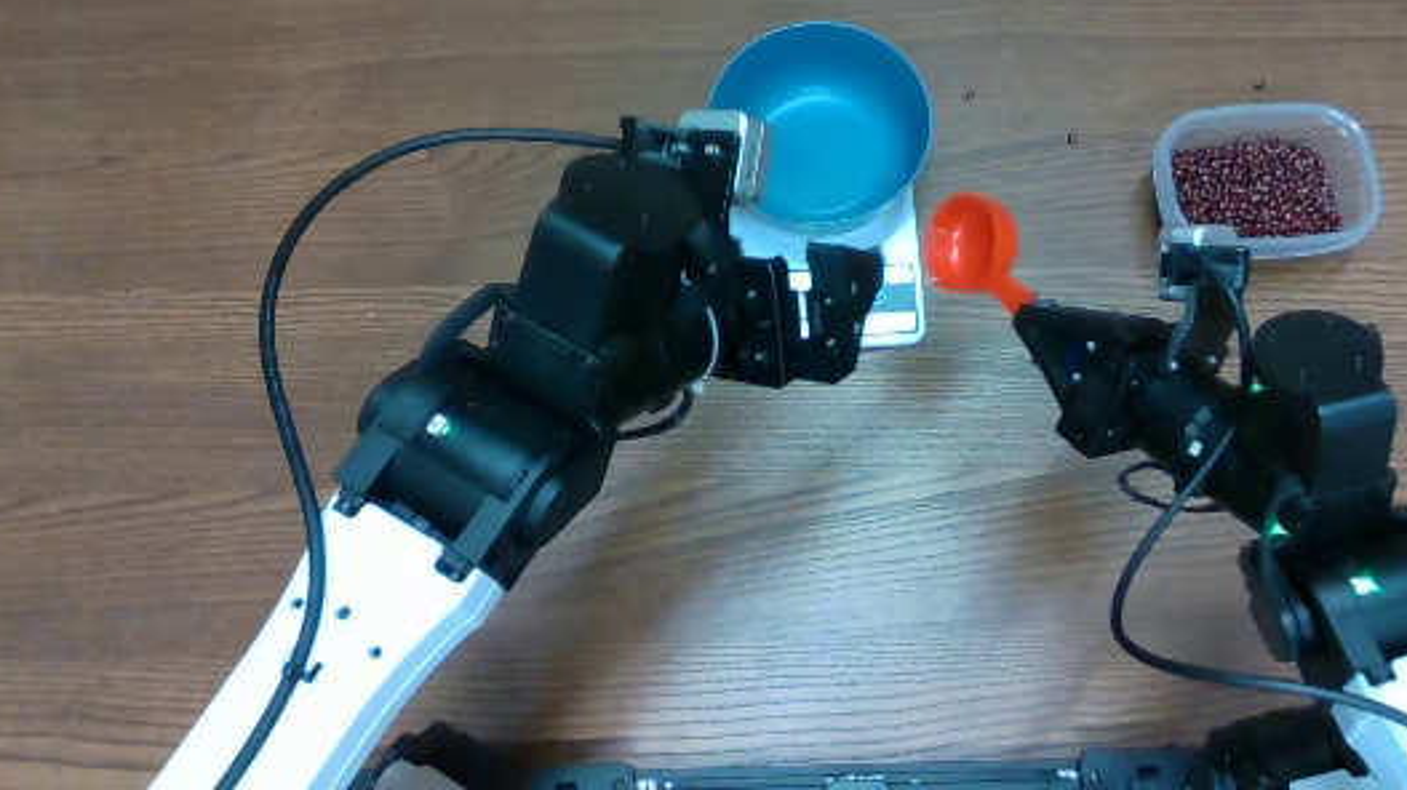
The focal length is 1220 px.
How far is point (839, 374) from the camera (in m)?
0.58
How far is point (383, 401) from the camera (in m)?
0.47
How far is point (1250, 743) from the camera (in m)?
0.69
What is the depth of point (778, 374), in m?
0.58
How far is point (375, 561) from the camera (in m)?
0.43
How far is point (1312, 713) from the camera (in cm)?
70.8
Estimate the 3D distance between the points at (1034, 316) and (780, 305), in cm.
22.5
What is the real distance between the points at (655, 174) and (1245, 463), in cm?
33.4
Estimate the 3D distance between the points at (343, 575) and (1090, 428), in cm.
39.1
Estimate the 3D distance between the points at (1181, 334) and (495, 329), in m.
0.39
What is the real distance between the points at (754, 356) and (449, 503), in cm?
18.6
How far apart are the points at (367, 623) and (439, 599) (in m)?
0.03
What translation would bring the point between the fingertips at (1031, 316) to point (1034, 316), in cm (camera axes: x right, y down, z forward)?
0.0, 0.0, -0.8
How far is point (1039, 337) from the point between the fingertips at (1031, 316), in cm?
1.8
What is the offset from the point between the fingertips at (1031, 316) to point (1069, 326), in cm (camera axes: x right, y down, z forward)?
1.5, 0.6, -3.4
